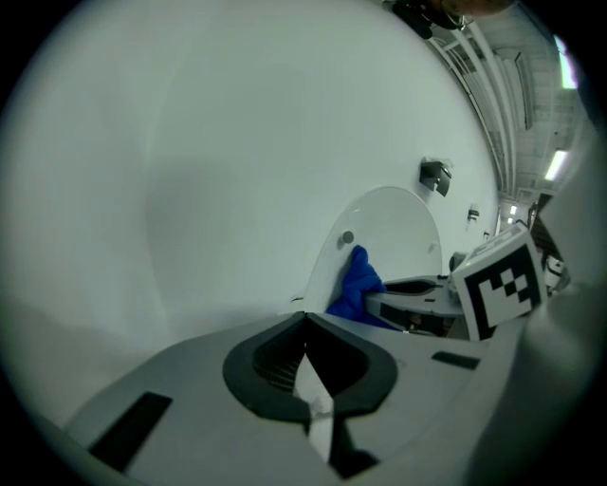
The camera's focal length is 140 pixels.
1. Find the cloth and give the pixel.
(359, 285)
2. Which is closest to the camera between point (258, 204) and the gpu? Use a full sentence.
I don't see the gpu anywhere in the frame.
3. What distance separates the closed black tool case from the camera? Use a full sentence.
This image doesn't seem to have a closed black tool case in it.
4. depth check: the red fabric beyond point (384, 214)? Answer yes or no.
I'd need a view that shows the red fabric, and this one doesn't.
